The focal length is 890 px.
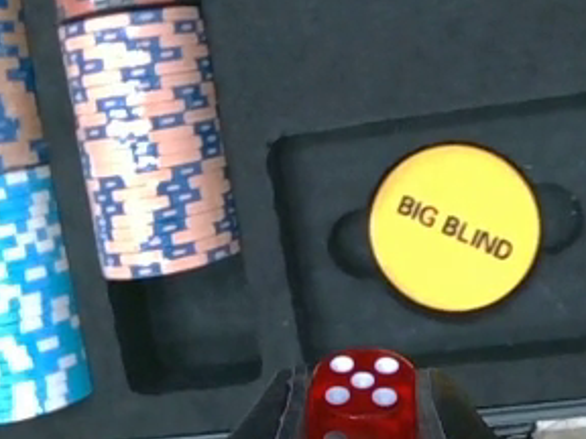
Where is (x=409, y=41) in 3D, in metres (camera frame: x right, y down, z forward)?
(0.031, -0.046, 0.227)

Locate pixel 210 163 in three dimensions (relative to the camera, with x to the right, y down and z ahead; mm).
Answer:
(-21, -15, 238)

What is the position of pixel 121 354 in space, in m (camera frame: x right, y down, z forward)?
(-0.048, 0.038, 0.261)

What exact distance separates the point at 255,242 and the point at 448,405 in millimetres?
132

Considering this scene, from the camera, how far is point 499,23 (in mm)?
221

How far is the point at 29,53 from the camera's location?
0.827ft

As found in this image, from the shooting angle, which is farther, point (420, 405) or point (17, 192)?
point (17, 192)

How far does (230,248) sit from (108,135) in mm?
44

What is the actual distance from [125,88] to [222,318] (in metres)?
0.080

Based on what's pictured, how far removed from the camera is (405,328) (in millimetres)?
253

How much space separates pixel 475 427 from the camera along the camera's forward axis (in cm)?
10.9

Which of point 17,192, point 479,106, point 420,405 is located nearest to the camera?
point 420,405

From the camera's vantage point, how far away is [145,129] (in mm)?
230

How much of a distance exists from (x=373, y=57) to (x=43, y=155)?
0.097 m

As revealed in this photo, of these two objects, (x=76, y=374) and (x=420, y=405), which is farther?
(x=76, y=374)

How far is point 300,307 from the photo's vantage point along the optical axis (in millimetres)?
251

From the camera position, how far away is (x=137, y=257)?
0.772 ft

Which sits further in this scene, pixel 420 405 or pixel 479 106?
pixel 479 106

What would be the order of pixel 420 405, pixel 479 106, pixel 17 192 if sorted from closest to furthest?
pixel 420 405
pixel 479 106
pixel 17 192

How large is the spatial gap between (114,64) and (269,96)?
4.1 cm

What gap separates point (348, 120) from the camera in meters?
0.234

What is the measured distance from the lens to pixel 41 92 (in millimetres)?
253

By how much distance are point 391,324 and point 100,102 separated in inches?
3.96
